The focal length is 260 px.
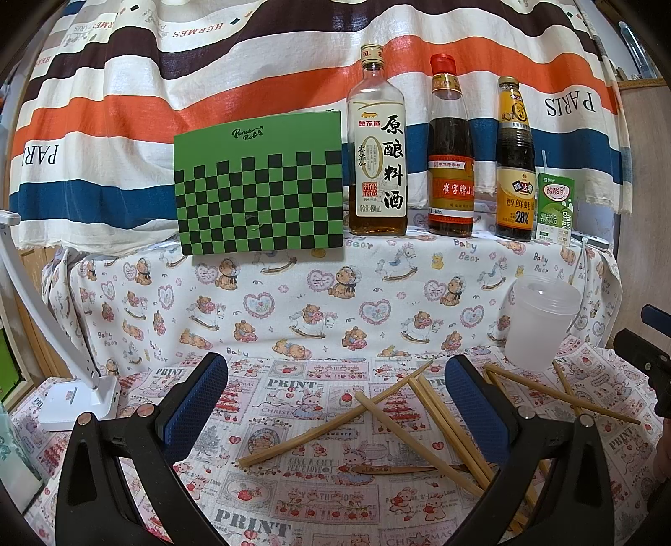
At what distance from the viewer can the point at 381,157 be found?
10.27 inches

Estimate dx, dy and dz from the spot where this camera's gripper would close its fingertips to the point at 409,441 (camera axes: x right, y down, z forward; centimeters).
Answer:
(6.4, 10.1, 5.0)

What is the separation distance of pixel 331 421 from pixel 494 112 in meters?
0.426

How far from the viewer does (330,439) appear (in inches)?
7.50

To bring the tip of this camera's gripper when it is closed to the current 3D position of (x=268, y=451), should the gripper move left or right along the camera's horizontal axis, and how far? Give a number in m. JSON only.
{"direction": "left", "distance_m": 0.052}

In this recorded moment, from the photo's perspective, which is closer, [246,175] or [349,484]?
[349,484]

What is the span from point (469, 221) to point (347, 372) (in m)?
0.236

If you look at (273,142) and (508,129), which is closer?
(273,142)

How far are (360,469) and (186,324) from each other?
261 mm

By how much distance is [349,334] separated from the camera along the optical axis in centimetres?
29.8

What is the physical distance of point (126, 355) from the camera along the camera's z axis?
313 millimetres

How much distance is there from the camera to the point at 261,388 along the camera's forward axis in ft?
0.836

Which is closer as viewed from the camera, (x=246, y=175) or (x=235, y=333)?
(x=246, y=175)

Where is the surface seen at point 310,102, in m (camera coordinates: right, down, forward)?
(-0.034, -0.263, 0.315)

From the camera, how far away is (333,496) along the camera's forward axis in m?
0.135

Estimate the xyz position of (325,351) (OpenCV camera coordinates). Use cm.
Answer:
(-1.1, 8.7, 30.7)

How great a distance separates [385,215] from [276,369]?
0.724 ft

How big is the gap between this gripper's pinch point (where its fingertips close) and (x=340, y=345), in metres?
0.180

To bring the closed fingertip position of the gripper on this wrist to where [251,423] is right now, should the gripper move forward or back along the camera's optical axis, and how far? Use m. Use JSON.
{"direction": "forward", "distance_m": 0.074}

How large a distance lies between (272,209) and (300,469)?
0.225 m

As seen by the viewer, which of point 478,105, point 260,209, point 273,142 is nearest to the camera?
point 273,142

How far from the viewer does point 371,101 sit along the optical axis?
0.781 ft

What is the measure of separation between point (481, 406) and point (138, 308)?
1.287 ft

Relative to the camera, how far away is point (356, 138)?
25.7 centimetres

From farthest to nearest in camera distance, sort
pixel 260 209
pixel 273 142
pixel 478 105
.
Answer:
pixel 478 105 → pixel 260 209 → pixel 273 142

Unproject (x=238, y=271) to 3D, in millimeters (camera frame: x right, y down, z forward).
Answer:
(-105, -10, 270)

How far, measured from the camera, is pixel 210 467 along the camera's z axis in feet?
0.488
